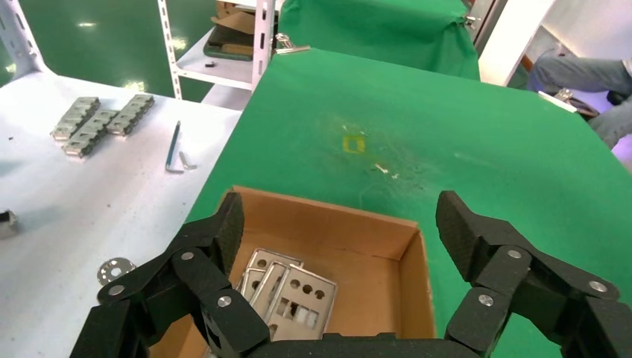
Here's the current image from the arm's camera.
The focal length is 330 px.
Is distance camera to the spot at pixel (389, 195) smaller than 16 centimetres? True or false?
false
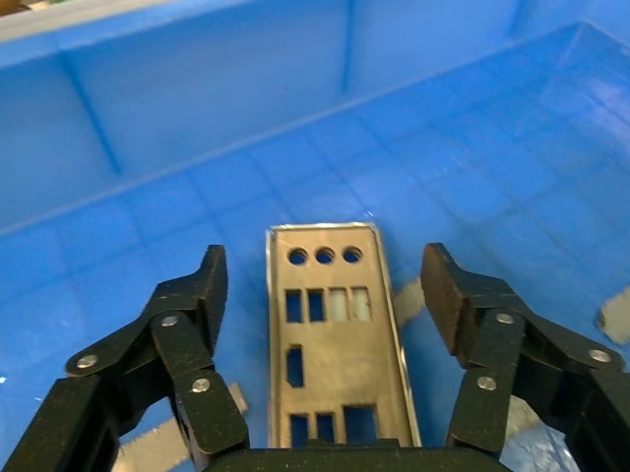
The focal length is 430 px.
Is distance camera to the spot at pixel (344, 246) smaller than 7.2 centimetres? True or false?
false
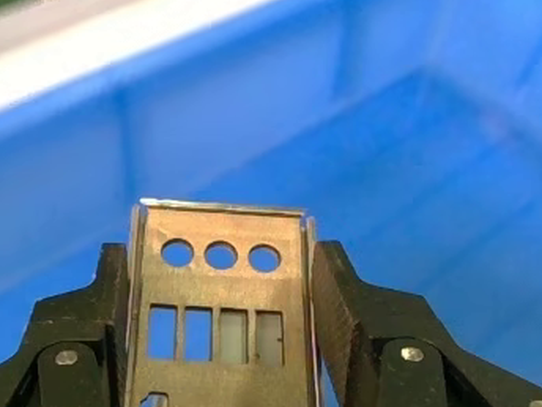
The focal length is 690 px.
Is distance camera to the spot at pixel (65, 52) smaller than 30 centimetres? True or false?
false
